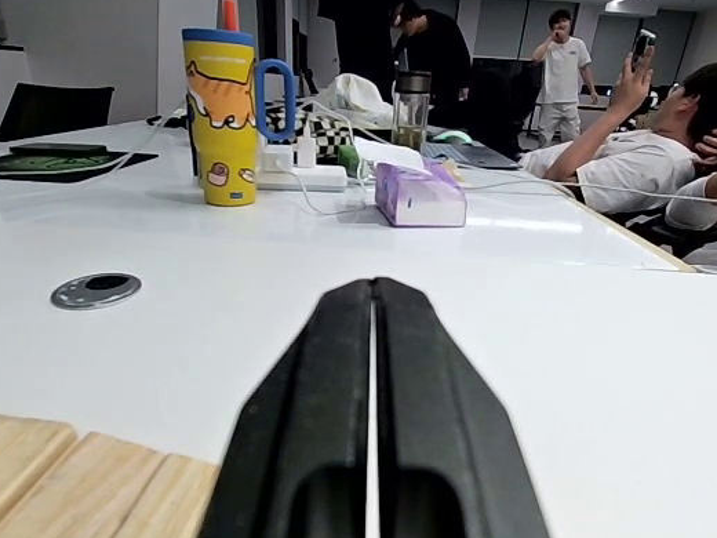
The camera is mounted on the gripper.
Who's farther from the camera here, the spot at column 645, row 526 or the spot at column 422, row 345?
The spot at column 645, row 526
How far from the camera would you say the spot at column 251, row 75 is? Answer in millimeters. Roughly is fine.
Approx. 526 millimeters
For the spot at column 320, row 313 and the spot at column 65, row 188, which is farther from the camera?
The spot at column 65, row 188
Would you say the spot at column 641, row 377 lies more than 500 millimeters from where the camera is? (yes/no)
No
